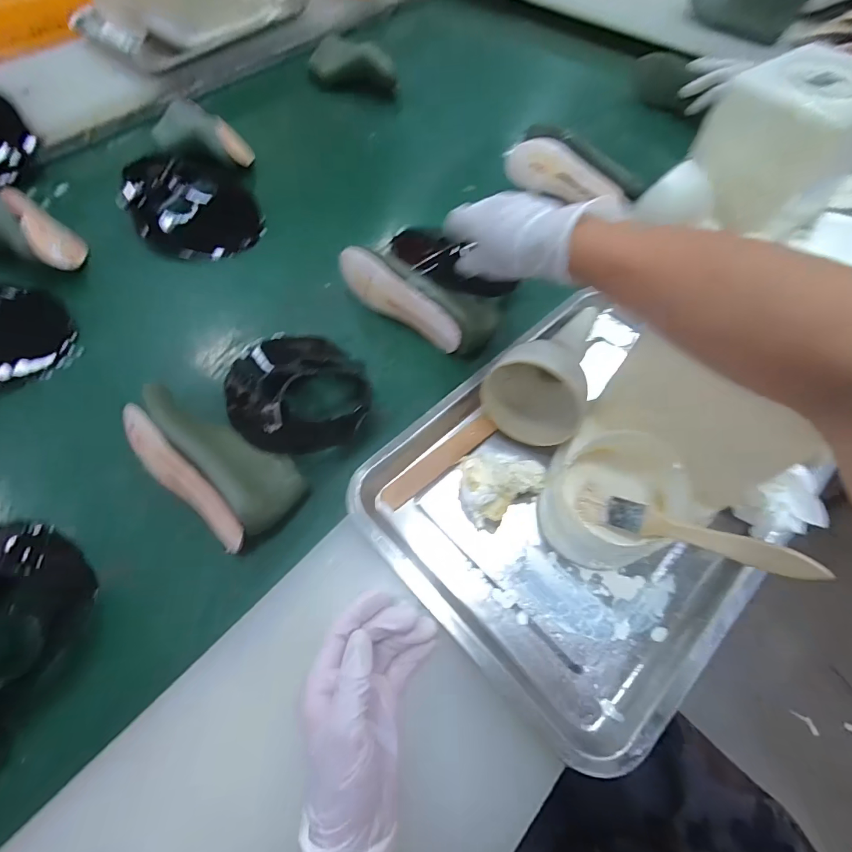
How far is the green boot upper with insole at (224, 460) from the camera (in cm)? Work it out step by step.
Opposite edges: (144, 387), (279, 522)
True span across the line of sight ≈ 19.3 cm
Span in pixels = √((279 - 144)² + (522 - 387)²) = 191 px
Focal length ≈ 430 px
Distance from the camera = focal length · true span / span in pixels = 430 · 19.3 / 191 = 43.5 cm
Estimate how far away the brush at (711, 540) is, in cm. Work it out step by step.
Opposite edges: (576, 502), (830, 581)
True span across the line of sight ≈ 18.5 cm
Span in pixels = √((830 - 576)² + (581 - 502)²) = 266 px
Distance from the camera = focal length · true span / span in pixels = 430 · 18.5 / 266 = 29.9 cm
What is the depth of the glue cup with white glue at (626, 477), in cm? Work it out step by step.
Opposite edges: (536, 511), (715, 512)
True span across the line of sight ≈ 14.7 cm
Span in pixels = √((715 - 536)² + (512 - 511)²) = 179 px
Distance from the camera = focal length · true span / span in pixels = 430 · 14.7 / 179 = 35.3 cm
